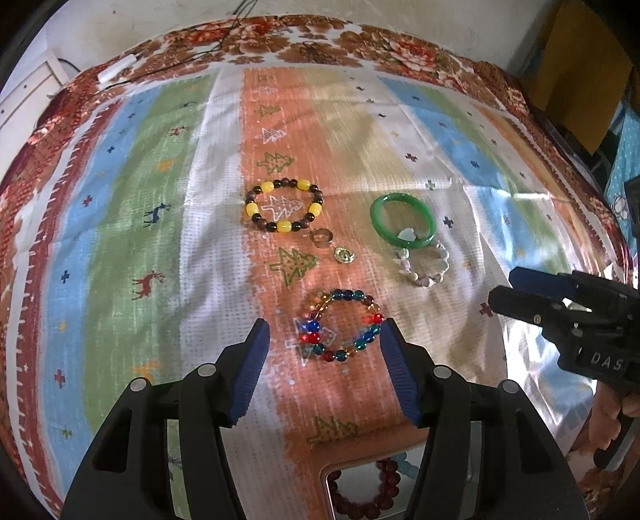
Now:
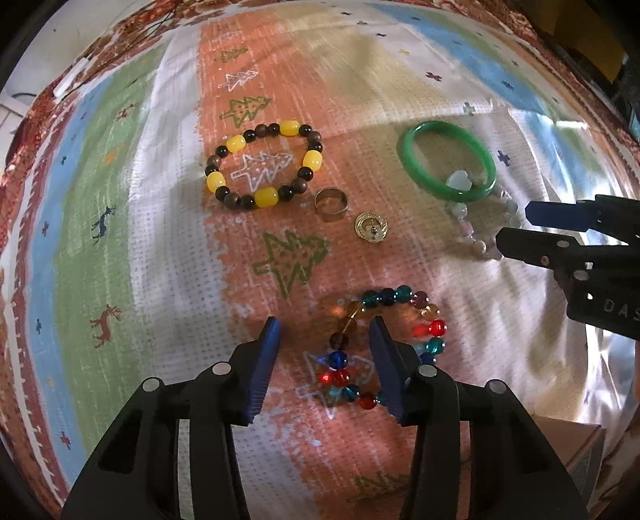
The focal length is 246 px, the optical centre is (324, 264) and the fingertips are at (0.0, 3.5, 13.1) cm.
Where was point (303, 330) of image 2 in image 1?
[295, 305]
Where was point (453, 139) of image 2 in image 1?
[411, 207]
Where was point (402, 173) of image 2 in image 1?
[370, 226]
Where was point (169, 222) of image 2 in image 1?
[215, 227]
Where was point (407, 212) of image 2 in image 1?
[368, 249]
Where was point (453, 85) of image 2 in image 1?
[424, 165]
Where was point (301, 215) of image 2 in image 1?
[303, 241]
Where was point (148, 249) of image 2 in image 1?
[196, 241]
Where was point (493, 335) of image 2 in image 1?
[418, 334]
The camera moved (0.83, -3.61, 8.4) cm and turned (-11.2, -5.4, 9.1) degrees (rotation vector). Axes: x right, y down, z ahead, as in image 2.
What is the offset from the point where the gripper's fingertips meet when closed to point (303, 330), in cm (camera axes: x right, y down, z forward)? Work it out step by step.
Same point in image 1: (295, 305)
Lens distortion: small
Corrected for the turn = (295, 305) rotated by (11.2, 5.4, -9.1) degrees = (321, 259)
Disparity in y = 259 - 330 = -71 px
Pixels from centre = 259 - 264 = -5 px
Depth = (focal length * move down - pixels from centre * move ahead) / disparity = (246 * (-3.61) - (-5) * 8.4) / (-71) = (-888.06 - (-42)) / (-71) = -846.06 / (-71) = 11.9 cm
Right of the camera = (x - centre x) * depth / focal length = (303 - 324) * 11.9 / 246 = -1.0 cm
Down from the camera = (y - centre y) * depth / focal length = (330 - 264) * 11.9 / 246 = 3.2 cm
From the fingertips = (right, down, depth) - fingertips = (-1.0, 3.2, 11.9) - (0.0, 3.5, 13.1) = (-1.0, -0.3, -1.2) cm
Between the fingers? yes
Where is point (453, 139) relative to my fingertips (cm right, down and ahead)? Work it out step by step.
Same point in image 1: (411, 207)
Lens distortion: too large to triangulate
Estimated depth ~ 15.6 cm
Right of the camera ~ 10.2 cm
Down from the camera ~ -9.8 cm
From the fingertips = (right, down, depth) - fingertips = (10.2, -9.8, 15.6) - (0.0, 3.5, 13.1) = (10.2, -13.3, 2.5) cm
Between the fingers? no
